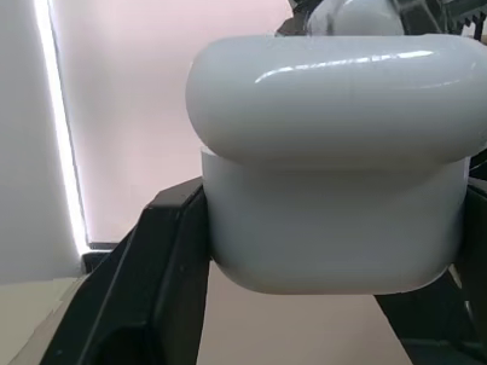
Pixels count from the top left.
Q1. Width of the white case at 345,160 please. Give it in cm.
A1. 4.8 centimeters

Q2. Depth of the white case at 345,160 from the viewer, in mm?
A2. 77 millimeters

